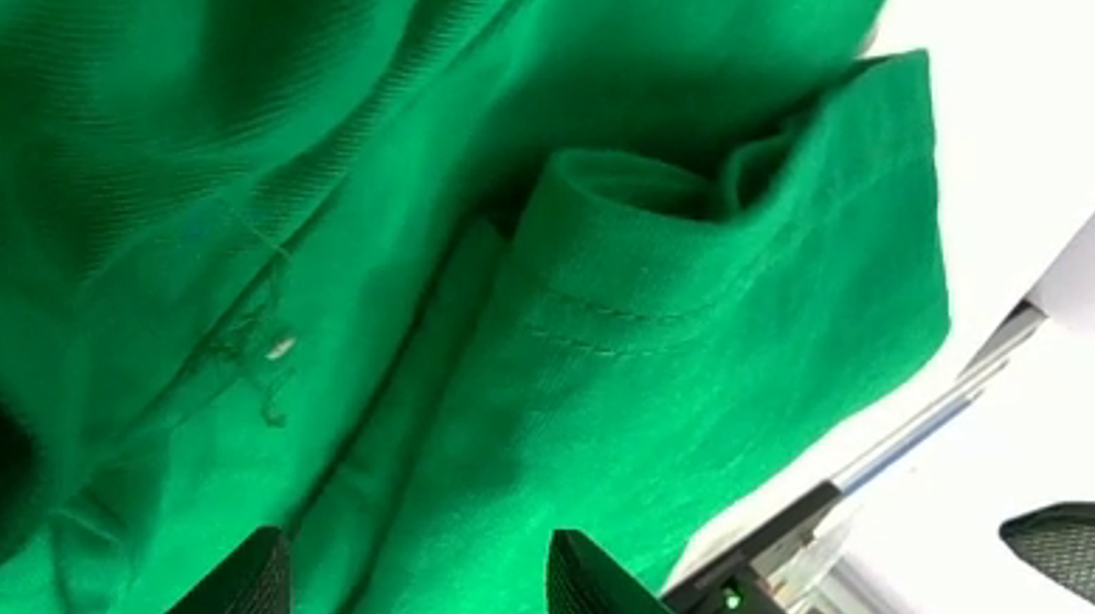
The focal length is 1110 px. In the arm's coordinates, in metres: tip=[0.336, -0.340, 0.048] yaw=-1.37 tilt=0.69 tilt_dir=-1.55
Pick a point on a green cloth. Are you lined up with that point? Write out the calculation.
Green cloth: at (102, 150)
Spot straight below the gripper: (296, 414)
Offset right in the image: about -0.018 m
Offset up in the image: about 0.068 m
Image right, in the arm's axes = (cos(yaw), sin(yaw)) = (cos(-1.37), sin(-1.37)) = (0.199, -0.980)
Image up, in the arm's axes = (-sin(yaw), cos(yaw)) = (0.980, 0.199)
Move = offset right * image right + offset up * image up = -0.018 * (0.199, -0.980) + 0.068 * (0.980, 0.199) = (0.063, 0.031) m
New position = tip + move = (0.336, -0.340) + (0.063, 0.031) = (0.399, -0.309) m
Distance to move = sqrt(0.063^2 + 0.031^2) = 0.070 m
Lined up (within 0.02 m)? 0.070 >= 0.02, so no
